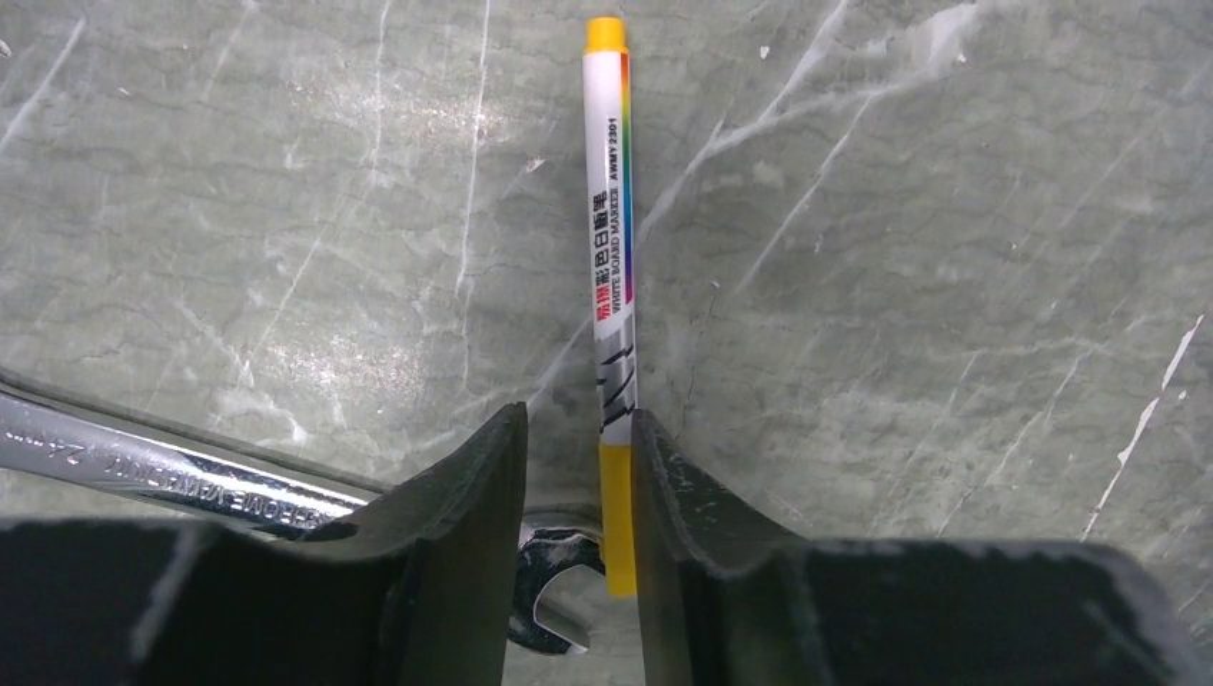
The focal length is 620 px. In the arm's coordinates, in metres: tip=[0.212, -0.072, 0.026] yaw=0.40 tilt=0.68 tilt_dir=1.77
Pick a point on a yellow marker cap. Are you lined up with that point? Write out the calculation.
Yellow marker cap: pixel (612, 453)
Where the gripper would land if it went straight down: (572, 396)
Error right in the picture ≈ 0.009 m
Error up in the picture ≈ -0.014 m
Picture right, in the arm's axes = (cos(yaw), sin(yaw)) = (cos(0.40), sin(0.40)) = (0.921, 0.389)
Picture up, in the arm's axes = (-sin(yaw), cos(yaw)) = (-0.389, 0.921)
Move = error right · picture right + error up · picture up = 0.009 · (0.921, 0.389) + (-0.014) · (-0.389, 0.921) = (0.014, -0.009) m
Target = tip + move = (0.212, -0.072) + (0.014, -0.009) = (0.226, -0.081) m
Distance to move = √(0.014² + (-0.009)²) = 0.017 m
Lined up (within 0.02 m)? 0.017 < 0.02, so yes
